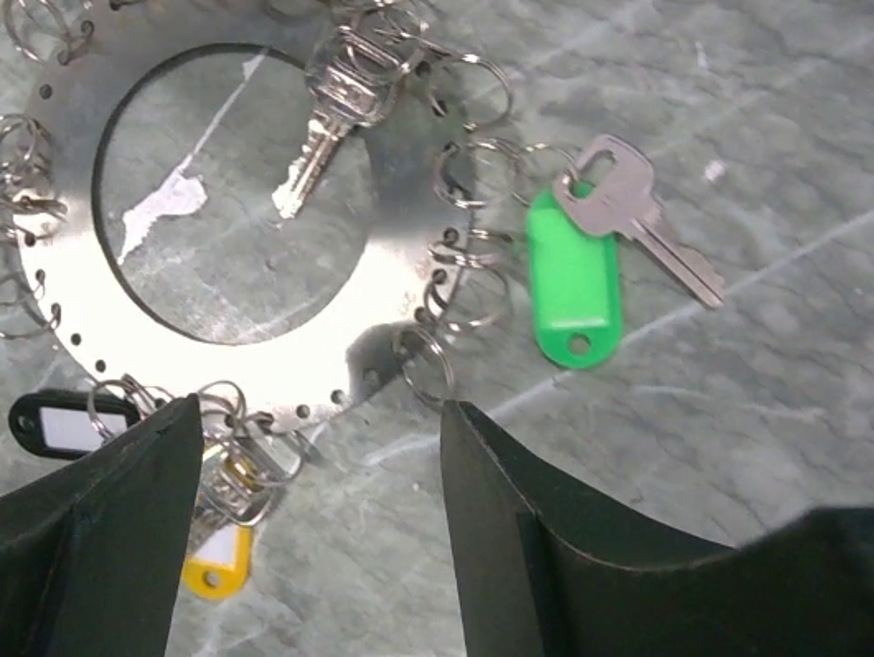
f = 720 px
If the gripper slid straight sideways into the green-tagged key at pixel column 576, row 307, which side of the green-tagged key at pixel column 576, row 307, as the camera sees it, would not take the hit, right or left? right
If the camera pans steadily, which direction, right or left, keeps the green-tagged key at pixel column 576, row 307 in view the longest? right
